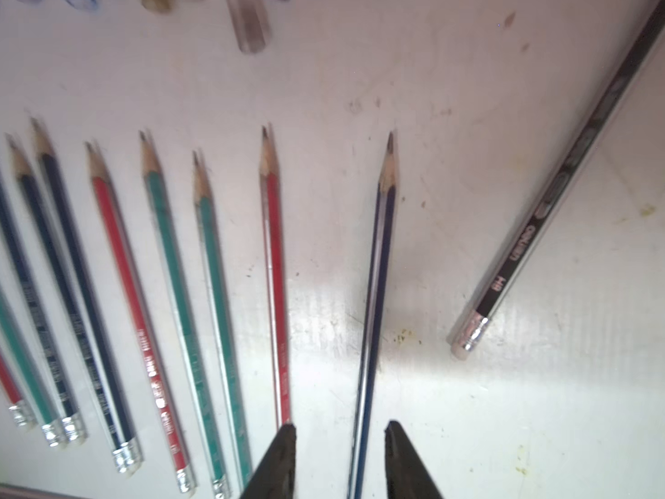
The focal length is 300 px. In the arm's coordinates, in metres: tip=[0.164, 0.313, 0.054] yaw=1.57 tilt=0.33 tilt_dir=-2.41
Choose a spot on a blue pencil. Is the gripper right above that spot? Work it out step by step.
Blue pencil: pixel (374, 301)
Where the gripper would land: (368, 364)
Error right in the image ≈ 0.002 m
Error up in the image ≈ 0.028 m
Image right, in the arm's axes = (cos(yaw), sin(yaw)) = (cos(1.57), sin(1.57)) = (0.001, 1.000)
Image up, in the arm's axes = (-sin(yaw), cos(yaw)) = (-1.000, 0.001)
Move = error right * image right + error up * image up = 0.002 * (0.001, 1.000) + 0.028 * (-1.000, 0.001) = (-0.028, 0.002) m
New position = tip + move = (0.164, 0.313) + (-0.028, 0.002) = (0.136, 0.315) m
Distance to move = sqrt((-0.028)^2 + 0.002^2) = 0.028 m
Lined up (within 0.02 m)? 0.028 >= 0.02, so no
